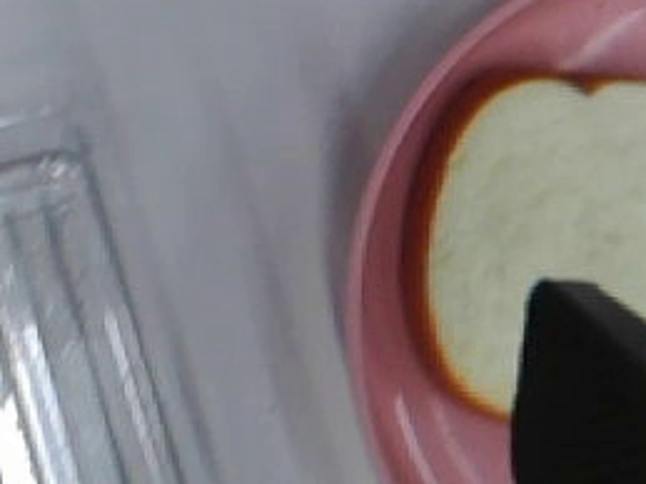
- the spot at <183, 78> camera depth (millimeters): 343
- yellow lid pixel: Not in view
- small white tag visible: N
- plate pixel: <395, 308>
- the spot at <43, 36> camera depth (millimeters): 336
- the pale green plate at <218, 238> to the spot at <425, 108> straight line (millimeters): Not visible
